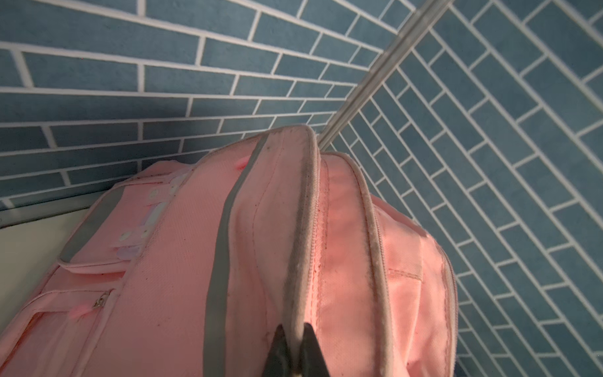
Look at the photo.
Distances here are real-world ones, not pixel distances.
Distance between the spot at (508, 32) and the spot at (365, 318) please

Roughly 559 mm in a straight line.

Range to the spot at (50, 288)?

The camera is 227 mm from the spot at (50, 288).

Straight-line distance, the spot at (272, 60) to the spot at (270, 52)?

Just about 13 mm.

What distance separates the spot at (44, 199) from the camera?

Somewhere near 313 mm.

Is the spot at (218, 113) more than 300 mm from where the picture was taken? Yes or no?

Yes.

Check whether the distance from the camera to the spot at (272, 60) is below 200 mm. Yes or no?

No.

Between the spot at (218, 113) and the spot at (50, 288), how far is it?

Just about 301 mm.

